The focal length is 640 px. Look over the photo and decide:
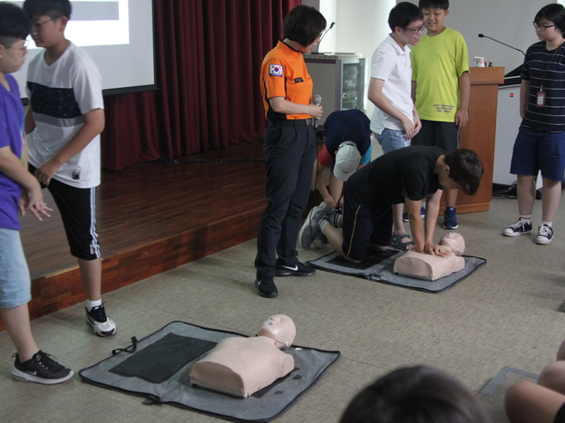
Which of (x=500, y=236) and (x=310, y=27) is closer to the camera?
(x=310, y=27)

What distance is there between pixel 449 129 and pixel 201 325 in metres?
2.12

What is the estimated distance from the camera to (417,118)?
145 inches

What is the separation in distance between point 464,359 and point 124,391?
3.95 feet

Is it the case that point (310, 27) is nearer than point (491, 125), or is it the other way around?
point (310, 27)

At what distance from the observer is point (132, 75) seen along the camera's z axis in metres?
4.63

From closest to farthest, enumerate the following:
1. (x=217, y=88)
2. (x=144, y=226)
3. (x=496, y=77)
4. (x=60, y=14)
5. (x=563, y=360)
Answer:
(x=563, y=360) → (x=60, y=14) → (x=144, y=226) → (x=496, y=77) → (x=217, y=88)

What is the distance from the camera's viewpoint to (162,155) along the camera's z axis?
522 centimetres

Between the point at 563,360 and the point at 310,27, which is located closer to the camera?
the point at 563,360

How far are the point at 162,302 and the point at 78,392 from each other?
804 millimetres

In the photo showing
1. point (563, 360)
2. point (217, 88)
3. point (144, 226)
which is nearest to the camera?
point (563, 360)

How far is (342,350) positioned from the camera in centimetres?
237

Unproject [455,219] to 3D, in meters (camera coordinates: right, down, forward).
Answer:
(1.08, 0.05, 3.98)

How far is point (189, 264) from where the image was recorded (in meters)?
3.36

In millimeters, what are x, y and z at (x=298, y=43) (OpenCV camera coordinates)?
(70, -726, 2743)

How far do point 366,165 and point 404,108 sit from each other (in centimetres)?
49

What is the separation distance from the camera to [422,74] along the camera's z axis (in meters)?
3.91

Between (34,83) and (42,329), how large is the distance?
3.17 ft

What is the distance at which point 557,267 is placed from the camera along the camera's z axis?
329 cm

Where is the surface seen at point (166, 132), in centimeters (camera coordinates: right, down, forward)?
(-93, -63, 510)

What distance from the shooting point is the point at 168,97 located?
518cm

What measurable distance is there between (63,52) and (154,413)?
1269 mm

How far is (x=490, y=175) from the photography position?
14.2 ft
